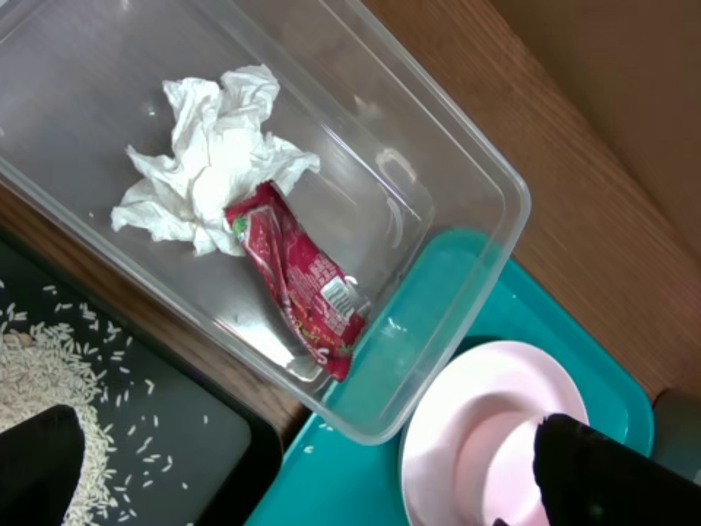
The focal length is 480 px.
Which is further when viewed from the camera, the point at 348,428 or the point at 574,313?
the point at 574,313

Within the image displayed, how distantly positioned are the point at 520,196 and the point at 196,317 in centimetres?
21.4

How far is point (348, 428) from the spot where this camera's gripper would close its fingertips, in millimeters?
157

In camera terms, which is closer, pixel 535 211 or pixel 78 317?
pixel 78 317

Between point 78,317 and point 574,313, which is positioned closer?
point 78,317

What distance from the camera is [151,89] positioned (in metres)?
0.304

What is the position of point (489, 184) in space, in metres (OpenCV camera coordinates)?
(0.087, -0.050, 0.309)

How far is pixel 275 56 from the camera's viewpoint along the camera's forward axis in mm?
339

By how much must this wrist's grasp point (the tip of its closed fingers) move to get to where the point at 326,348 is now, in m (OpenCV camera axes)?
(-0.008, 0.023, 0.220)

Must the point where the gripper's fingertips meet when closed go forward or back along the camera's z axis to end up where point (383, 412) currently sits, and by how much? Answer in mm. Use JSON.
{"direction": "forward", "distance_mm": 160}

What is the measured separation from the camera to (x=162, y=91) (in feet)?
1.007

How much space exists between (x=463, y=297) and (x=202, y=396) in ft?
0.586

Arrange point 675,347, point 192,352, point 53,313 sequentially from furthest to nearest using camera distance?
point 675,347, point 192,352, point 53,313

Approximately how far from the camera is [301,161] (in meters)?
0.314

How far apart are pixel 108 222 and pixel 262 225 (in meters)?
0.099

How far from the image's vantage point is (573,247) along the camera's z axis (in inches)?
18.29

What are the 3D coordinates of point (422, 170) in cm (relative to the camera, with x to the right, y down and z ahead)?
(5.3, -6.9, 36.0)

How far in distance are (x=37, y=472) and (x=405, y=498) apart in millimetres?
313

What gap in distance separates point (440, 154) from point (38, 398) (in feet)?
0.961

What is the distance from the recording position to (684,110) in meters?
0.423

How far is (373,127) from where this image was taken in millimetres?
354

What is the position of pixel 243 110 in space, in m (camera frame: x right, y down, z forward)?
(-0.066, -0.094, 0.287)

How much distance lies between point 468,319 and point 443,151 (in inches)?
4.45

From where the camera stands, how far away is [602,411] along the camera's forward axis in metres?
0.461

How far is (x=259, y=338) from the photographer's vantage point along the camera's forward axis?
0.322 m

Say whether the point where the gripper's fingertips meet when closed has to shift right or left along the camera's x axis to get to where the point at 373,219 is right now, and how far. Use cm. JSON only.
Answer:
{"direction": "right", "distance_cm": 2.5}

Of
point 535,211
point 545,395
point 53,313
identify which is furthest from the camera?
point 535,211
